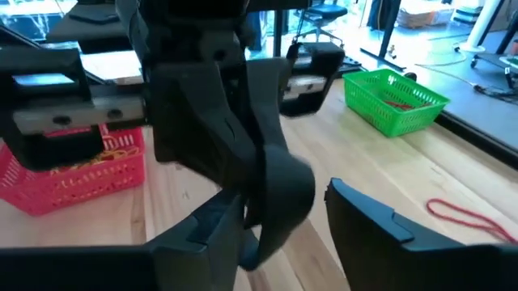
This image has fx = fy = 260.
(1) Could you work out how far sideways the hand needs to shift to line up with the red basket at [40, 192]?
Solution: left 25.1 cm
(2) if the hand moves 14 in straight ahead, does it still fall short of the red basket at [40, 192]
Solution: nope
